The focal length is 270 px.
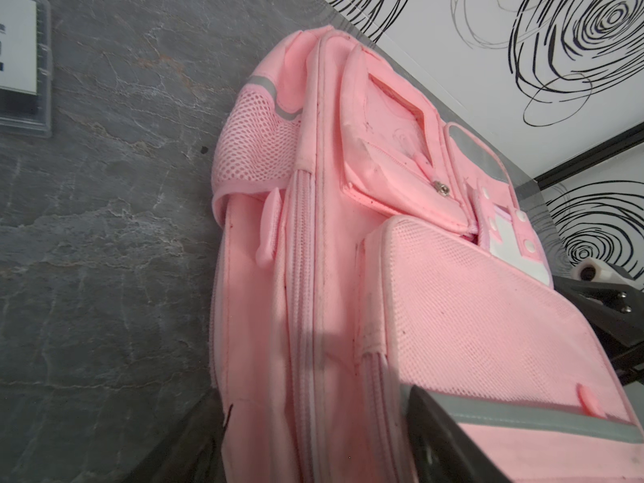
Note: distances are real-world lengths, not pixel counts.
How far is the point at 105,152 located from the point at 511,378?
254mm

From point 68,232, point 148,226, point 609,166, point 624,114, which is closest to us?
point 68,232

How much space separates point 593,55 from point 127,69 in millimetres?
762

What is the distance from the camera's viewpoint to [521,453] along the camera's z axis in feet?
0.379

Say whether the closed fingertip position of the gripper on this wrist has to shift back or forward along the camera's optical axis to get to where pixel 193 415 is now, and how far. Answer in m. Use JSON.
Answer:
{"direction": "back", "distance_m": 0.017}

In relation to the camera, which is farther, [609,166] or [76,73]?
[609,166]

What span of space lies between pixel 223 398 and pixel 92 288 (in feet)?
0.294

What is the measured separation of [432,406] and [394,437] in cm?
1.5

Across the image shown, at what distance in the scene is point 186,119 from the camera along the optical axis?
20.0 centimetres

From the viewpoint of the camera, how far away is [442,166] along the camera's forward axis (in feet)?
0.737

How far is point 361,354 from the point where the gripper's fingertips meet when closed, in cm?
2.2

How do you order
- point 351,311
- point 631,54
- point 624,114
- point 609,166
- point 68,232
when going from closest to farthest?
point 351,311 → point 68,232 → point 631,54 → point 624,114 → point 609,166

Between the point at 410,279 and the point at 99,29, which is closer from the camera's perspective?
the point at 410,279

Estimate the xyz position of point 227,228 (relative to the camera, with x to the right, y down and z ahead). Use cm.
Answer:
(-4.8, -0.6, 13.7)

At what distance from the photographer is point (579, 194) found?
71.4cm

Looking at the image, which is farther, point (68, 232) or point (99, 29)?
point (99, 29)

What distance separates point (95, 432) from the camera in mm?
115

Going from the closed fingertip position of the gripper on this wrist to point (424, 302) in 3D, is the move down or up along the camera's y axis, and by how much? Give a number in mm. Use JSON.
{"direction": "up", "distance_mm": 26}

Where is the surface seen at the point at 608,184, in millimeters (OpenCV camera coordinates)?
(699, -131, 673)

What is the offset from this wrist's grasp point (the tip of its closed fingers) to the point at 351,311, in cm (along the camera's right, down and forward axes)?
(1.4, -2.6, 1.6)

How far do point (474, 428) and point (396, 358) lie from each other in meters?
0.050

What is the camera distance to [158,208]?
16.5 centimetres

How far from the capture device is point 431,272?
0.135 meters

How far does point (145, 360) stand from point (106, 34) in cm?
20.9

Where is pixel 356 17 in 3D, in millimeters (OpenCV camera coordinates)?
(59, -361, 474)

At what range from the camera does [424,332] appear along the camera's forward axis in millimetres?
115

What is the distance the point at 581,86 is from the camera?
572 millimetres
